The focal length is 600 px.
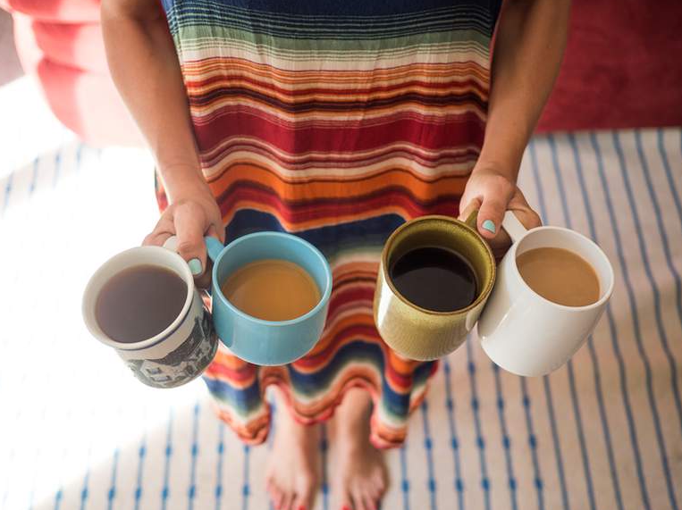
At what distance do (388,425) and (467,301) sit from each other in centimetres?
59

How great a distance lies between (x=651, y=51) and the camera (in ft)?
4.72

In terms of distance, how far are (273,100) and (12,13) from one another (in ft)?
2.93

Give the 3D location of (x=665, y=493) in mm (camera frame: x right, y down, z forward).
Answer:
(650, 478, 1200)

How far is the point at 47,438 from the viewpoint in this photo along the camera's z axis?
1.22m

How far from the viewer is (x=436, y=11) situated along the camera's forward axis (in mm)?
547

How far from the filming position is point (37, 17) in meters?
1.09

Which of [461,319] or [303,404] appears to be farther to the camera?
[303,404]

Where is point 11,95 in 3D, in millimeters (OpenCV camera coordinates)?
(-850, -412, 1540)

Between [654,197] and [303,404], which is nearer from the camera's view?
[303,404]

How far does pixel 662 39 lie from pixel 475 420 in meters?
1.01

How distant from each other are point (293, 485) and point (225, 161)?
745 mm

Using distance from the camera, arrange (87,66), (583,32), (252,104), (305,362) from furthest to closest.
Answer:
1. (583,32)
2. (87,66)
3. (305,362)
4. (252,104)

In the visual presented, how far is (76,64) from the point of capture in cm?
121

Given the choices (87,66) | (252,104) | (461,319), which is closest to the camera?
(461,319)

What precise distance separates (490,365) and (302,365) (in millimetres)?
529

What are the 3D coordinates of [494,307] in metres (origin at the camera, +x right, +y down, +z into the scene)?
(0.14, 0.05, 0.56)

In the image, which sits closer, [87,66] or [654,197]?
[87,66]

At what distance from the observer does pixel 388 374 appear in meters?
1.01

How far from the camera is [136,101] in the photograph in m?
0.66

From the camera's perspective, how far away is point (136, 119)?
0.67 meters

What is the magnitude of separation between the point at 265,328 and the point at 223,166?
0.25 m

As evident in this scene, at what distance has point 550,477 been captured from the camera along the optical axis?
1212mm
